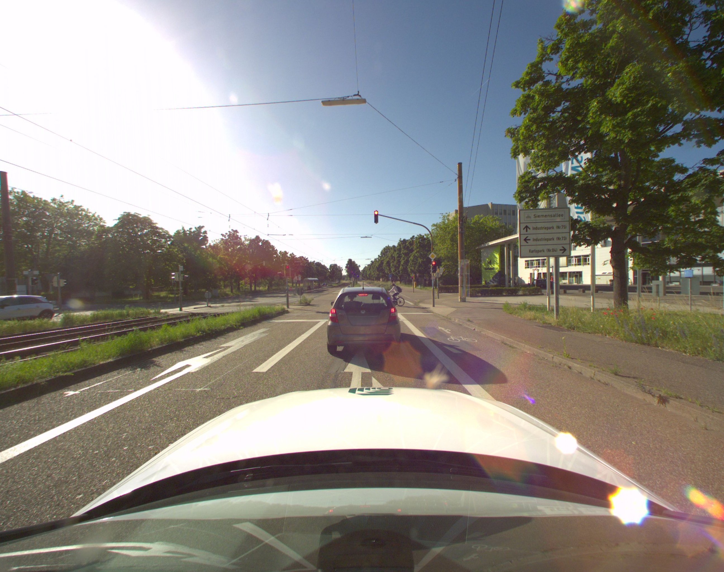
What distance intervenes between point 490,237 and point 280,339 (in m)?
51.1

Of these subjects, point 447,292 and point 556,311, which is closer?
point 556,311

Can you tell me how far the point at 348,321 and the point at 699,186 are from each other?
11.1 m

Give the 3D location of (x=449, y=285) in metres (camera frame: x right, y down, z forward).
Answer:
(13.28, 0.21, 43.58)

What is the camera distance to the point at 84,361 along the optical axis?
4989 millimetres

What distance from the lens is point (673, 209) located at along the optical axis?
415 inches

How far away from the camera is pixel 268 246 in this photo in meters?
71.3

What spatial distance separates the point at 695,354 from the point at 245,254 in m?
61.2

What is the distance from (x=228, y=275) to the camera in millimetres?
55329

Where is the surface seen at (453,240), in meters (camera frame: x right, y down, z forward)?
(17.60, -8.84, 55.41)

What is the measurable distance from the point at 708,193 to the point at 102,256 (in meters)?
53.4

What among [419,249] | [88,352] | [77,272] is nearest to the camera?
[88,352]

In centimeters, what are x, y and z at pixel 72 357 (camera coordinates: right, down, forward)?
(-548, 133, 504)

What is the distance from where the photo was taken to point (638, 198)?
34.5 feet

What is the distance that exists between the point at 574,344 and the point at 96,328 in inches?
686

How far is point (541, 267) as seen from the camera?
72.8 meters

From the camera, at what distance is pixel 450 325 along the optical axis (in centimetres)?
1032

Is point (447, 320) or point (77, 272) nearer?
point (447, 320)

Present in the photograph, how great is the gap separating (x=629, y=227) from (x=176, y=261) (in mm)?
49441

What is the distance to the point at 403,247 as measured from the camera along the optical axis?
67.1 metres

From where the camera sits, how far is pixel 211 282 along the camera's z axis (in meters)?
60.6

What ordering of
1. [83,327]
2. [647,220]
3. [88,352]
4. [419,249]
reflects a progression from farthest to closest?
[419,249] > [83,327] > [647,220] > [88,352]

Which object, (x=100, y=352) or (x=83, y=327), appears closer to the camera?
(x=100, y=352)
